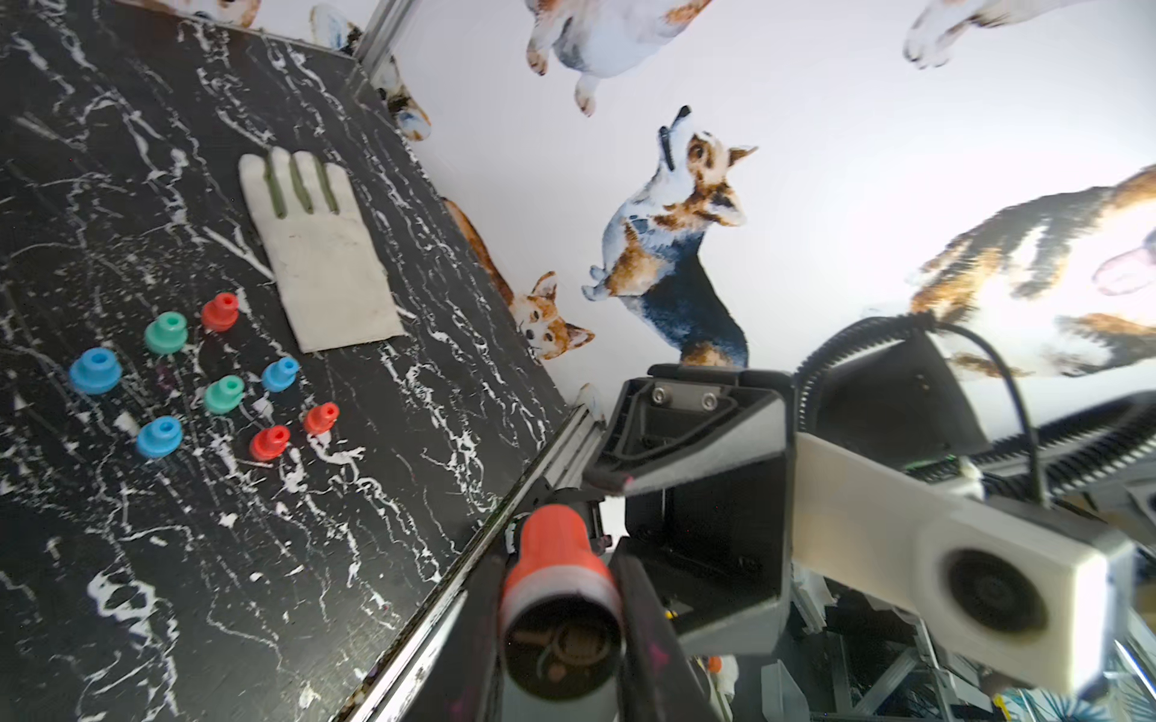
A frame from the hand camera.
Which is farther out, the red cap at <218, 314> or the white glove at <319, 246>? Reply in plain English. Farther: the white glove
To pick up the white glove at <319, 246>, how wide is it across? Reply in plain English. Best guess: 5.2in.
How long does the white glove at <319, 246> measure from end to end? Reply in plain English. Somewhere around 9.6in.
What is the true 3D distance from the red cap at <218, 314> to the white glove at <319, 246>? Reply in plain English. It's about 6.0in.
